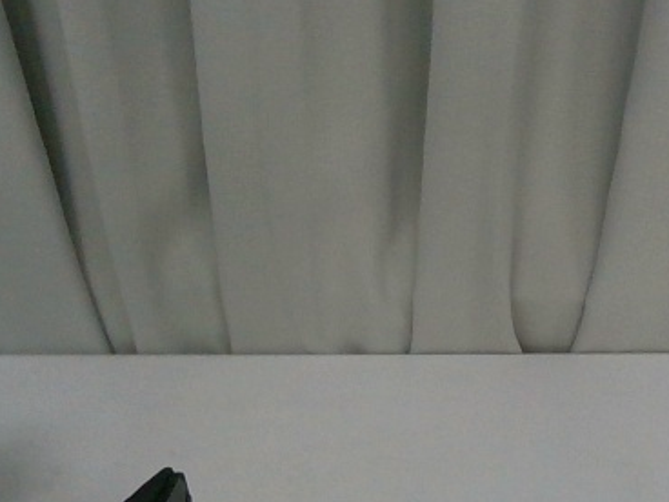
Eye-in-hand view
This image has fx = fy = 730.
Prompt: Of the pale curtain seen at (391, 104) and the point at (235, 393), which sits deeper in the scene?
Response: point at (235, 393)

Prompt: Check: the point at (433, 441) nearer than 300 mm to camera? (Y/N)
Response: N.

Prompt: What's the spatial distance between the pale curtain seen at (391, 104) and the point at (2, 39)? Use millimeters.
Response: 240

